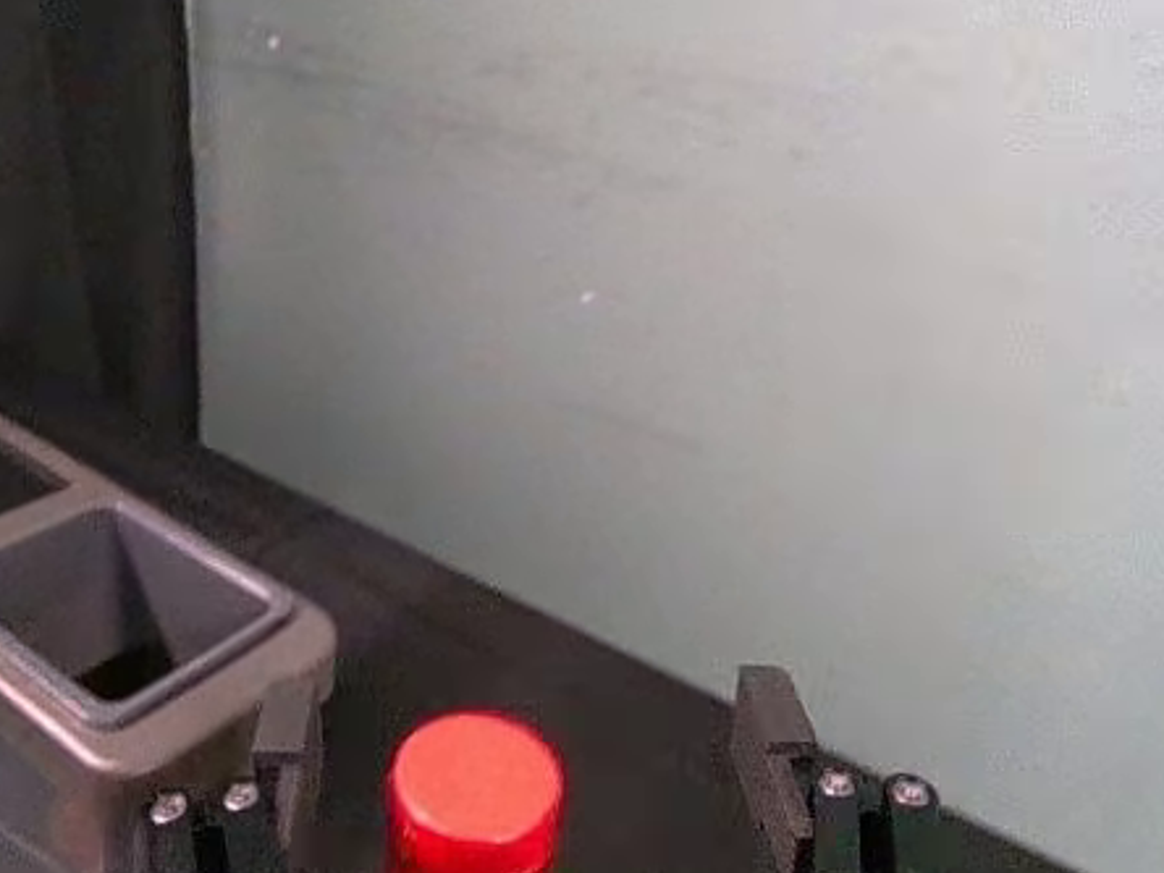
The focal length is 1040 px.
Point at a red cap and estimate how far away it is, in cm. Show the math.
Location: (473, 779)
Edges: (391, 819), (557, 819)
Apparent span = 557 − 391 = 166 px
Actual span ≈ 2.7 cm
Depth = focal length × actual span / apparent span = 1040 × 2.7 / 166 = 16.9 cm
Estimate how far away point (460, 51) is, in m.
0.784
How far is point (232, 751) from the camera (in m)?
0.195
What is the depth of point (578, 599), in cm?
86.2
